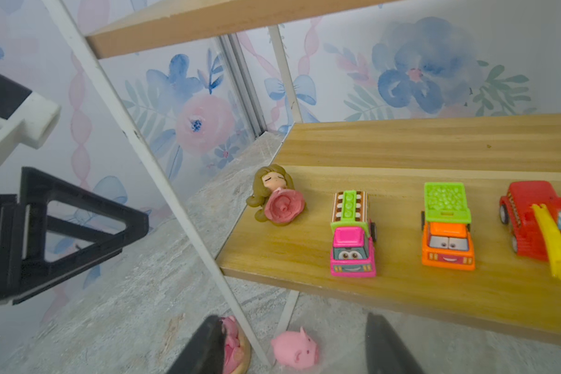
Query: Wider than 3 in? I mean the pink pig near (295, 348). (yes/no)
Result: No
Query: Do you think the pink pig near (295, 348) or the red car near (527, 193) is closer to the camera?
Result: red car
